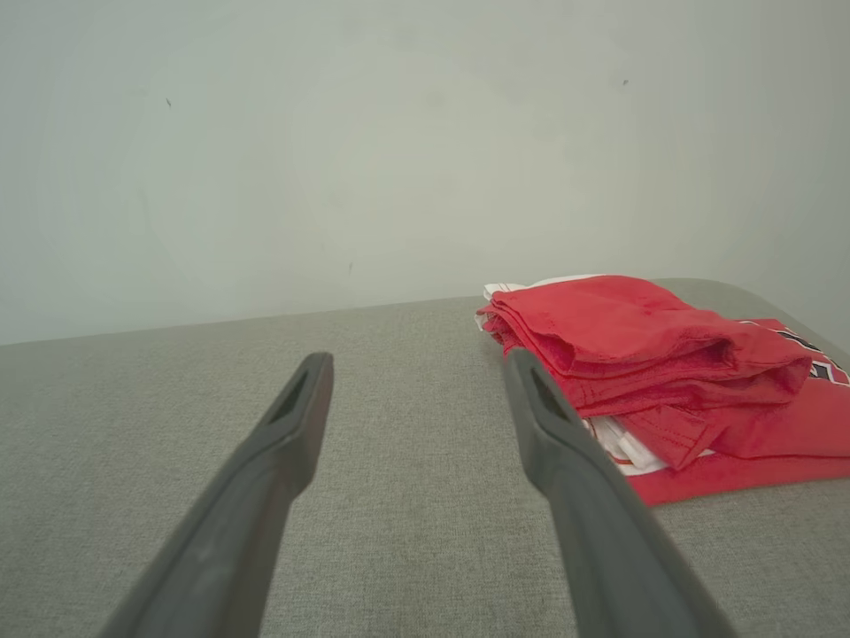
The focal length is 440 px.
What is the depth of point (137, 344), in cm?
46.9
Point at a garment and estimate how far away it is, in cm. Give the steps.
Pixel: (707, 444)
Endpoints: (682, 499), (735, 321)
Size in the image = √((735 - 682)² + (499 - 321)²) = 186 px
True size ≈ 10.2 cm
Depth = focal length × true size / size in the image = 440 × 10.2 / 186 = 24.1 cm
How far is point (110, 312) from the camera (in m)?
0.67
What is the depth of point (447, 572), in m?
0.22
